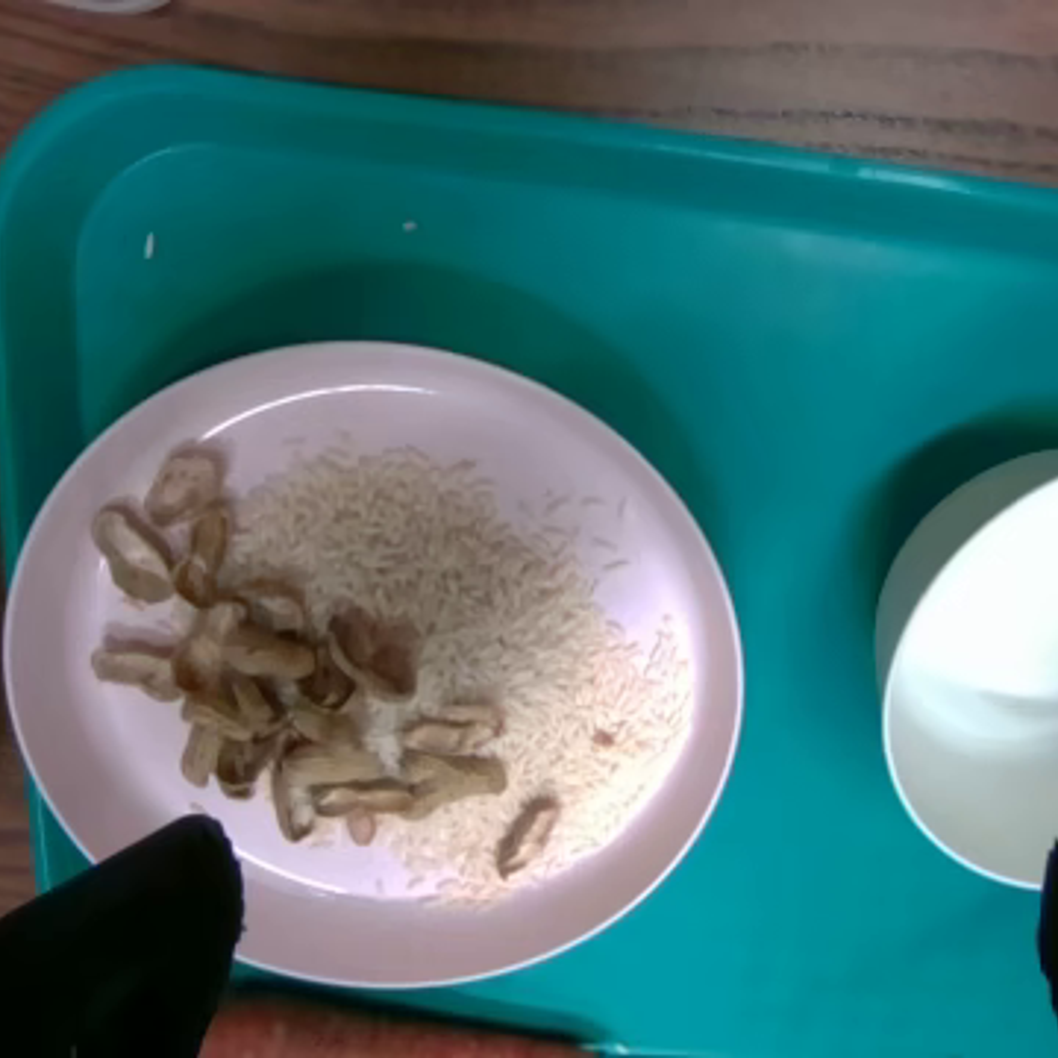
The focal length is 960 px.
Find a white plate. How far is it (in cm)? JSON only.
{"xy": [292, 401], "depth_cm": 23.3}
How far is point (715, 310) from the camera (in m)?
0.240
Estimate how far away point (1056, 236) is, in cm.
23.4
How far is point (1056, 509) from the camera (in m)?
0.256
